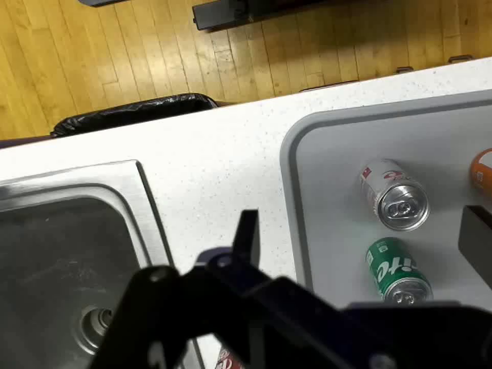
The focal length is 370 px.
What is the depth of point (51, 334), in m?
0.708
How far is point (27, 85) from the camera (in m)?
1.309
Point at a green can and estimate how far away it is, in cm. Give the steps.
Pixel: (401, 282)
Endpoints: (376, 283), (415, 263)
Apparent size = √((415 − 376)² + (283 − 263)²) = 44 px
Actual size ≈ 5.1 cm
Depth = focal length × actual size ÷ apparent size = 370 × 5.1 ÷ 44 = 42.9 cm
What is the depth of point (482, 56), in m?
1.255
